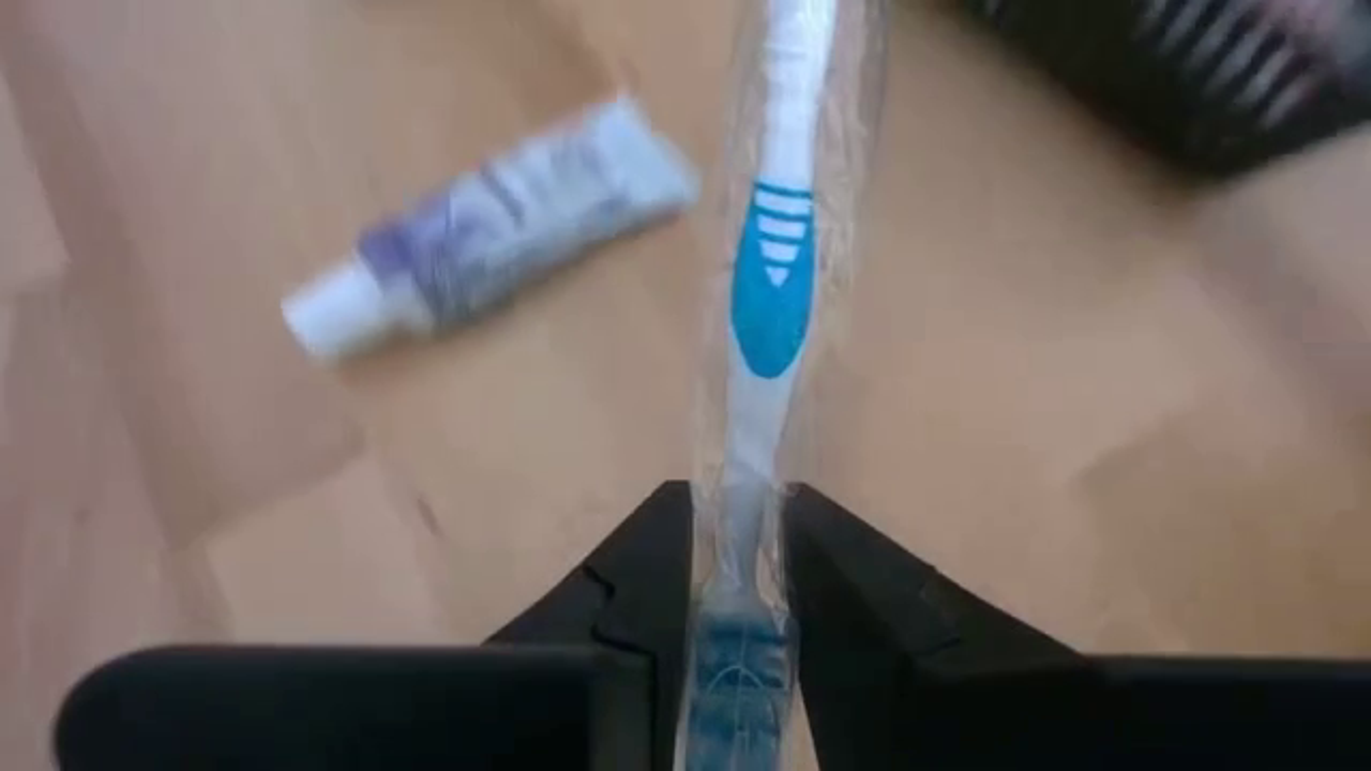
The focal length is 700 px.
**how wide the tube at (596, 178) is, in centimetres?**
2.9

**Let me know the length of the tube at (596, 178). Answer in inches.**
4.0

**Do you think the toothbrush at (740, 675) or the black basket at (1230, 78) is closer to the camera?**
toothbrush

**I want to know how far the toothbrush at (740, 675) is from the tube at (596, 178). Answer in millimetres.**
118

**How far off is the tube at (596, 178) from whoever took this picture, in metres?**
0.169

